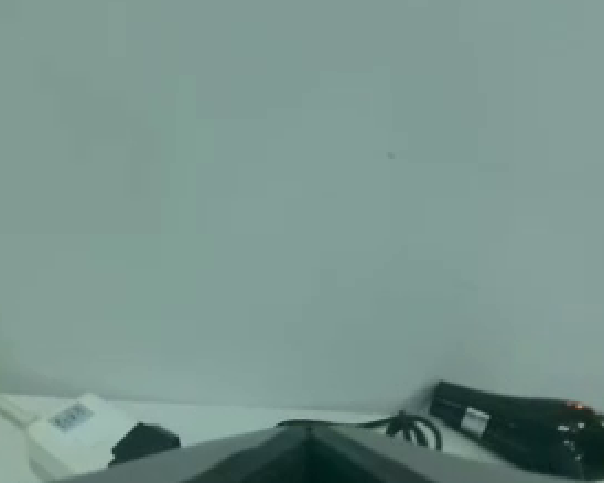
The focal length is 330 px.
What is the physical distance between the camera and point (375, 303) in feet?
0.944

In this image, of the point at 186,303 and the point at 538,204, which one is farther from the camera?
the point at 538,204

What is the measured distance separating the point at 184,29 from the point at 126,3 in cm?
3.7

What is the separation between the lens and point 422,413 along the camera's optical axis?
345 millimetres

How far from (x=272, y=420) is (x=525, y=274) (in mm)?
342

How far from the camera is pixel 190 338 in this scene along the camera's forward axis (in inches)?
8.89

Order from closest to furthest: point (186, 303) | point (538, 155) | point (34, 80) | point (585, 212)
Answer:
point (34, 80) → point (186, 303) → point (538, 155) → point (585, 212)

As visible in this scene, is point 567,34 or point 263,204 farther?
point 567,34

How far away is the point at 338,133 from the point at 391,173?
0.057 meters

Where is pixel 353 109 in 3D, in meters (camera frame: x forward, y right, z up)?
(0.235, 0.038, 0.097)

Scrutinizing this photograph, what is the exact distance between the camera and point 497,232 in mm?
332

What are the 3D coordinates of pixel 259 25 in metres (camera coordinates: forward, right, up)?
(0.193, -0.027, 0.138)

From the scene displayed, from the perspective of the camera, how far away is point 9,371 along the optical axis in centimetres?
17.4

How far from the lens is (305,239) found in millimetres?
245

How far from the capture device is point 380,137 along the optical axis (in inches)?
9.86

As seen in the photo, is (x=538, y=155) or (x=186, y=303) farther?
(x=538, y=155)

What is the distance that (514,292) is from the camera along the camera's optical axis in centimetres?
36.5

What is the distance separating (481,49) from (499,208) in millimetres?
161

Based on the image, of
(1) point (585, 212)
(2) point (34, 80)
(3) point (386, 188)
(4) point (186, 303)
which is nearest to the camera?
(2) point (34, 80)

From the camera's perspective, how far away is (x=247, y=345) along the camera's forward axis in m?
0.246

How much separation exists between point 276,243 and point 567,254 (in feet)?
1.428

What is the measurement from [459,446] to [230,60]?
16.41 inches

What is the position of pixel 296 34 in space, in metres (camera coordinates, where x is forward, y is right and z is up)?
(0.204, -0.004, 0.138)
